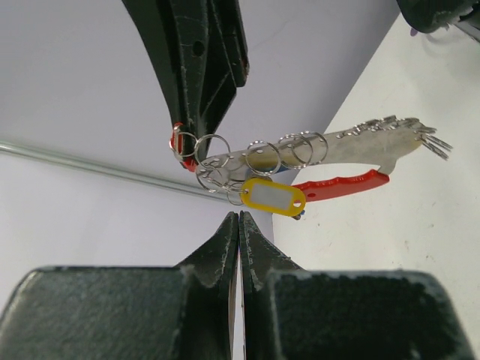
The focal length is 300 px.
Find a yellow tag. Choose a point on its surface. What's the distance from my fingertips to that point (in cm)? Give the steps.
Where the fingertips would meet: pixel (240, 218), depth ≈ 14.9 cm
Yellow tag: pixel (274, 196), depth ≈ 20.3 cm
Ahead = object depth - fingertip depth = 20.3 - 14.9 = 5.4 cm
Right of the fingertips ≈ 2.3 cm
Down from the fingertips ≈ -0.8 cm
Straight-line distance = √(ahead² + right² + down²) = √(5.4² + 2.3² + (-0.8)²) = 5.9 cm
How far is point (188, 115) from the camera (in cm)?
20.1
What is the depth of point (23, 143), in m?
0.882
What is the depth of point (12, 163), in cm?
87.3
